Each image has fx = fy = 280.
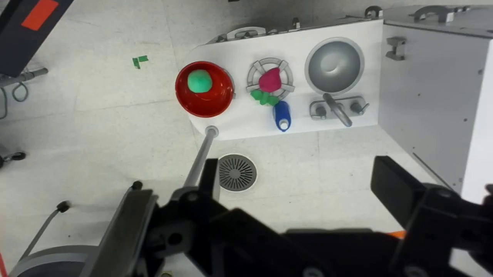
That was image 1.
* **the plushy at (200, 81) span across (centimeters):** 6.6
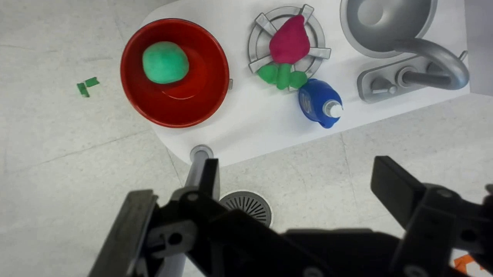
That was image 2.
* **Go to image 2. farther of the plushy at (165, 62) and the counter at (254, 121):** counter
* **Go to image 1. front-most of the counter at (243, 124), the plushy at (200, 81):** plushy
